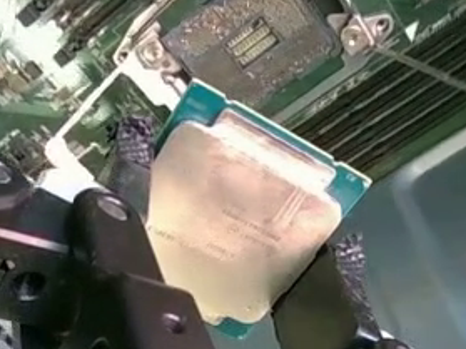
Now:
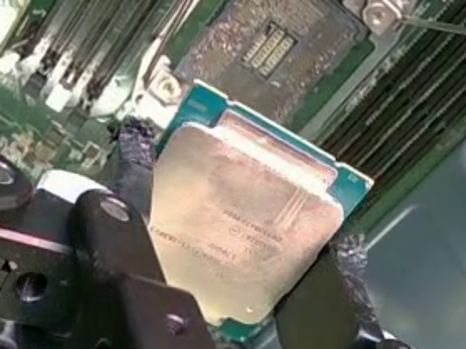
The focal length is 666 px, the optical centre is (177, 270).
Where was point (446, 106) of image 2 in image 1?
[391, 133]
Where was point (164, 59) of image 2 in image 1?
[156, 25]
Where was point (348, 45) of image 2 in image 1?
[322, 57]
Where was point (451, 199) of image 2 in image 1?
[377, 217]
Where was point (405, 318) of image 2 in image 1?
hidden
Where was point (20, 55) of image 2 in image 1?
out of view
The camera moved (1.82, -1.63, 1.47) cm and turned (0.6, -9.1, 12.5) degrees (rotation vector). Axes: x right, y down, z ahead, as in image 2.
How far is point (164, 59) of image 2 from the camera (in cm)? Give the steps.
Match in image 1: (156, 25)
Lens distortion: small
Without the rotation = (156, 25) rotated by (-0.6, 9.1, -12.5) degrees = (209, 31)
Shift in x = 209 - 164 = 45 px
Pixels from centre = 209 - 177 = 32 px
Depth = (focal length · move right - pixels from centre · move ahead) / shift = (666 · 1.82 - 32 · 1.47) / 45 = (1212.12 - 47.04) / 45 = 1165.08 / 45 = 25.9 cm
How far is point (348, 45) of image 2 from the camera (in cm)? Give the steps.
Match in image 1: (322, 57)
Lens distortion: small
Without the rotation = (322, 57) rotated by (-0.6, 9.1, -12.5) degrees = (384, 17)
Shift in x = 384 - 348 = 36 px
Pixels from centre = 384 - 177 = 207 px
Depth = (focal length · move right - pixels from centre · move ahead) / shift = (666 · 1.82 - 207 · 1.47) / 36 = (1212.12 - 304.29) / 36 = 907.83 / 36 = 25.2 cm
